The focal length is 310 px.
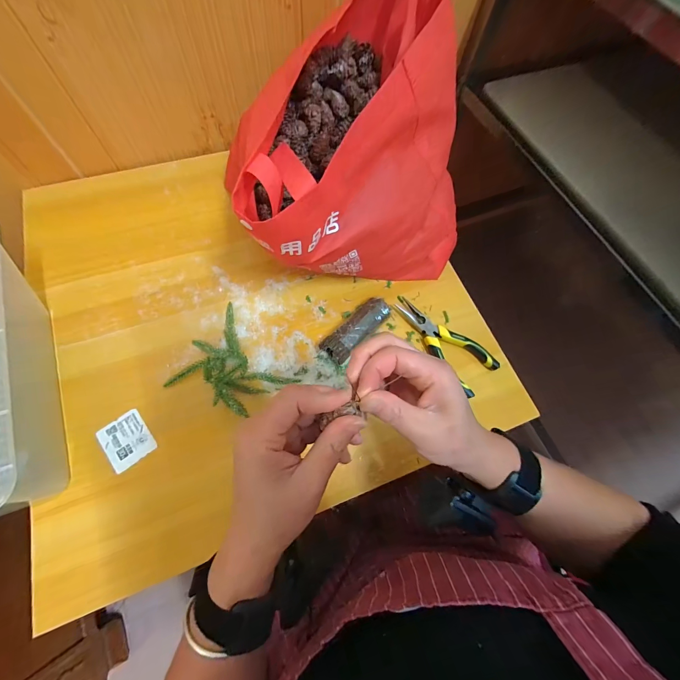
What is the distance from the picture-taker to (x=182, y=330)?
427mm

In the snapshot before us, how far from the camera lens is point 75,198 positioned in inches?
20.25

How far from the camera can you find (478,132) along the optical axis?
0.627 metres

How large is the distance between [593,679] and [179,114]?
0.732m

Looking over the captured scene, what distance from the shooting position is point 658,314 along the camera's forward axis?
452mm

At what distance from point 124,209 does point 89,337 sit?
0.224m

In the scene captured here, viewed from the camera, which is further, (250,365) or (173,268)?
(173,268)

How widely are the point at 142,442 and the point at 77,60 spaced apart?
0.495 metres

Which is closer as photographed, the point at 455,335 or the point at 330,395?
the point at 330,395

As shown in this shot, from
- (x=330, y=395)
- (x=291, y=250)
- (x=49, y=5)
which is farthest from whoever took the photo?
(x=49, y=5)

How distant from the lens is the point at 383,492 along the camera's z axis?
0.437 meters

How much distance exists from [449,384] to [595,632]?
0.479 feet

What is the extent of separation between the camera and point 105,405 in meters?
0.387

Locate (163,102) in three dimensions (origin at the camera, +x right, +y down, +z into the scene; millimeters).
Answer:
(-270, -364, 482)

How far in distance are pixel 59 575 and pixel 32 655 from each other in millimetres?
377

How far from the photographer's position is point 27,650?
1.609 feet

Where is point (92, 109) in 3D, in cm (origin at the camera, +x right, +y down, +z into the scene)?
(-35.8, -33.4, 45.6)

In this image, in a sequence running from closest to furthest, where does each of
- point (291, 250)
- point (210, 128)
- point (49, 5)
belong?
point (291, 250) < point (49, 5) < point (210, 128)

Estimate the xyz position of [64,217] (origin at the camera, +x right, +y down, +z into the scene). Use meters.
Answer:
(-0.435, -0.194, 0.497)

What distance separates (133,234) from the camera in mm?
491

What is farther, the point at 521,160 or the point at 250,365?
the point at 521,160

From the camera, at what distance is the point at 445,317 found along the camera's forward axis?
1.531ft

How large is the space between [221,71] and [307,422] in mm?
555
